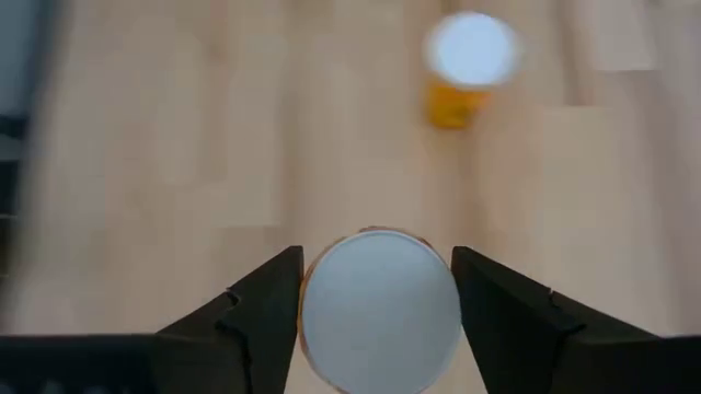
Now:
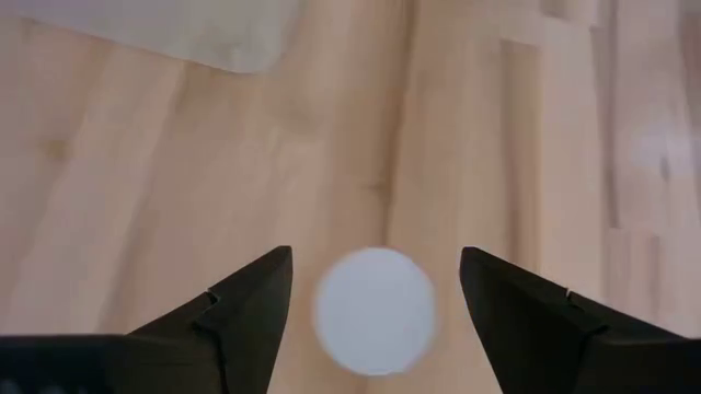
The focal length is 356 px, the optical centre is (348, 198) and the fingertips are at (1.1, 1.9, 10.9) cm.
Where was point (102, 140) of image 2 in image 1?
[244, 40]
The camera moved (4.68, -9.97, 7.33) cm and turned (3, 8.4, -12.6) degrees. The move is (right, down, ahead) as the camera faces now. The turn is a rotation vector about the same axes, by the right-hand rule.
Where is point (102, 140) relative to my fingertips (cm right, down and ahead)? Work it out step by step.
Same point in image 1: (244, 40)
Lens distortion: small
Without the rotation = (244, 40) rotated by (-3, -8.4, 12.6) degrees = (225, 30)
Shift in x = 225 − 102 = 123 px
Pixels from centre = 225 − 348 = -123 px
Depth = (focal length × move right − pixels from centre × move ahead) ÷ shift = (356 × 4.68 − (-123) × 7.33) ÷ 123 = (1666.08 − (-901.59)) ÷ 123 = 2567.67 ÷ 123 = 20.9 cm
Right of the camera ≈ -14.7 cm
Down from the camera ≈ -3.5 cm
Offset = (right, down, depth) − fingertips = (-14.7, -3.5, 20.9) − (1.1, 1.9, 10.9) = (-15.8, -5.4, 10.0) cm
Would the fingertips close on that exact spot? no
